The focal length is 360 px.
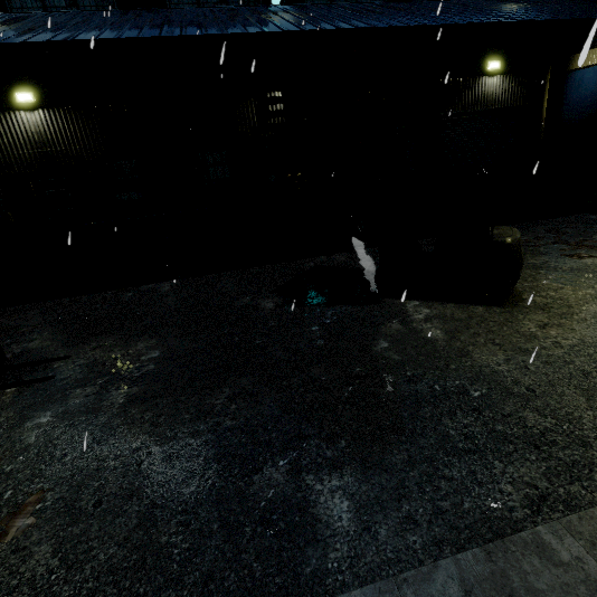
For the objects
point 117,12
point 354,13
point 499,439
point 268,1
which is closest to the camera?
point 499,439

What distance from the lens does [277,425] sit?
13.5 feet

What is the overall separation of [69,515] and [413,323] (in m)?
4.98

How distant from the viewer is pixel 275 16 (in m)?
10.5

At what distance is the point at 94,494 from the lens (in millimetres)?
3562

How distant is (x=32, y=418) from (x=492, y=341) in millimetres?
6333

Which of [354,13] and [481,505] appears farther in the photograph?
[354,13]

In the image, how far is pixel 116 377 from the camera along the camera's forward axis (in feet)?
18.0

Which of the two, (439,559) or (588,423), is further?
(588,423)

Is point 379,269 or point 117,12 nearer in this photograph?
point 379,269

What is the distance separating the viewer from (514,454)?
3.36m

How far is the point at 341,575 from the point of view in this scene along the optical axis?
8.62 ft

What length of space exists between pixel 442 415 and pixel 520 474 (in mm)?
906

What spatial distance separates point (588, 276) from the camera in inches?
271

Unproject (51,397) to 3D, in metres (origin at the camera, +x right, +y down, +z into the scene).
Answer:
(-3.45, 1.38, 5.20)

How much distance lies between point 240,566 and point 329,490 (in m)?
0.91

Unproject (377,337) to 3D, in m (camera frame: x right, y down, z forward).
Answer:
(1.27, 0.60, 5.68)

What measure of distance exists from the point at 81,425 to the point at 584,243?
441 inches

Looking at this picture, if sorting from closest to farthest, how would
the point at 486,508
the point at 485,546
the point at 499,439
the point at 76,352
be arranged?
the point at 485,546 → the point at 486,508 → the point at 499,439 → the point at 76,352

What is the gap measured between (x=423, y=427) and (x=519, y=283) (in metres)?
4.70

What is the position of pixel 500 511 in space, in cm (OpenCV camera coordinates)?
(163, 171, 289)

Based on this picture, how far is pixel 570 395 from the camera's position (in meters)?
3.97

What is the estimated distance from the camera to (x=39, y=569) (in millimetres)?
2965
